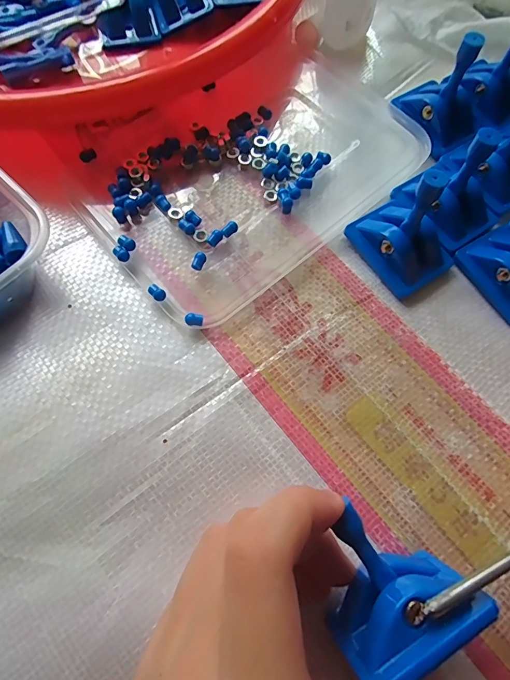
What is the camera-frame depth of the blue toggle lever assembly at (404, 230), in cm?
16.7
